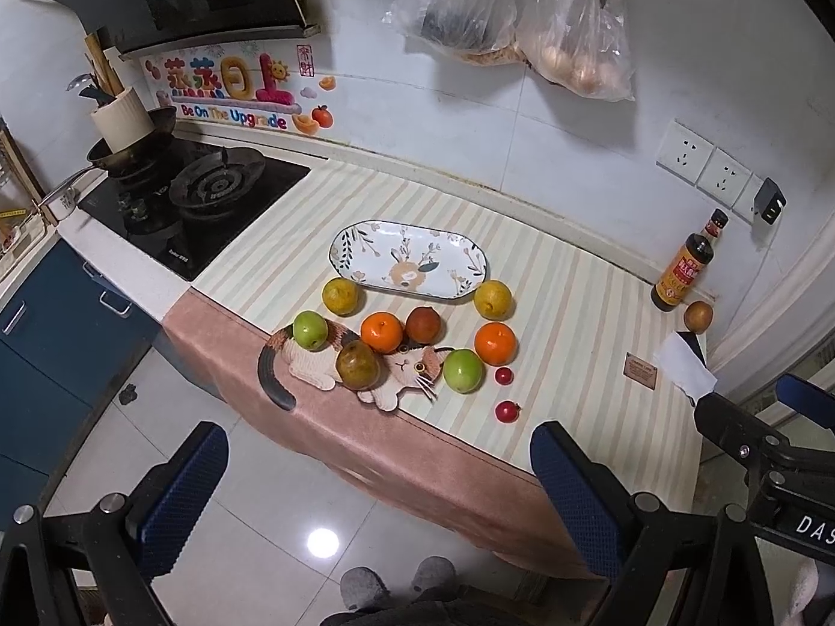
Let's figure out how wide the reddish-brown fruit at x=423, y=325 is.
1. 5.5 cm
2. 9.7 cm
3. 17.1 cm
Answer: 1
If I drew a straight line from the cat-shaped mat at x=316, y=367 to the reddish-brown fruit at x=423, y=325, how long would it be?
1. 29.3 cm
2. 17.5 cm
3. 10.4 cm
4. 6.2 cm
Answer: 2
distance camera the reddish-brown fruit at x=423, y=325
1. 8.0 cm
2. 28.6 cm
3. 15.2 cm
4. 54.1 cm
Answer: 4
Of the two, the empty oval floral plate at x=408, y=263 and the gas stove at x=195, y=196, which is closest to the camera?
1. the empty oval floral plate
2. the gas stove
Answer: 1
